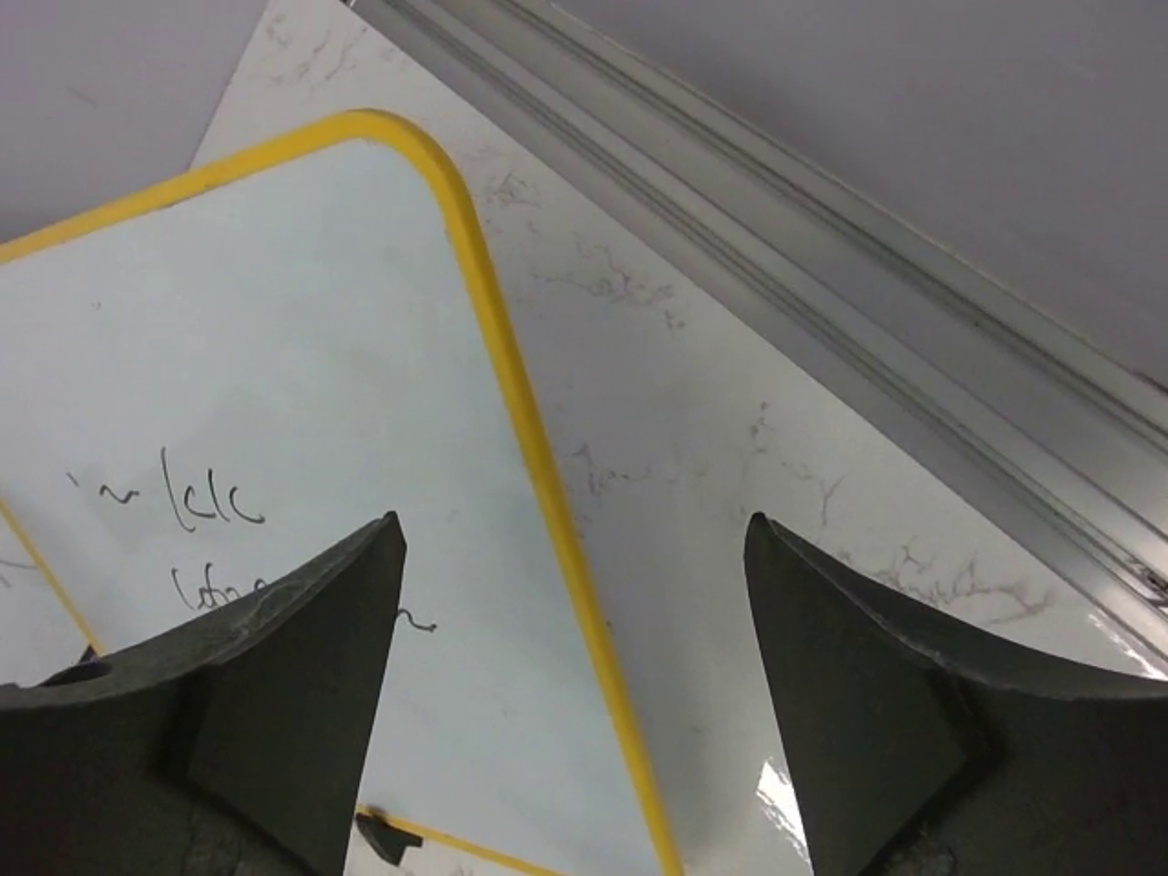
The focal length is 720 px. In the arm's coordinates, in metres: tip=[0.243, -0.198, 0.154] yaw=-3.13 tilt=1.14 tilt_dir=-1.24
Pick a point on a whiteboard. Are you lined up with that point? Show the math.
Whiteboard: at (249, 369)
Spot straight below the gripper: (787, 548)
Gap right in the picture ≈ -0.111 m
Gap up in the picture ≈ 0.052 m
Picture right, in the arm's axes = (cos(yaw), sin(yaw)) = (cos(-3.13), sin(-3.13)) = (-1.000, -0.012)
Picture up, in the arm's axes = (-sin(yaw), cos(yaw)) = (0.012, -1.000)
Move = gap right · picture right + gap up · picture up = -0.111 · (-1.000, -0.012) + 0.052 · (0.012, -1.000) = (0.112, -0.051) m
Target = tip + move = (0.243, -0.198) + (0.112, -0.051) = (0.355, -0.249) m
Distance to move = √(0.112² + (-0.051)²) = 0.123 m
Lined up (within 0.02 m)? 0.123 ≥ 0.02, so no
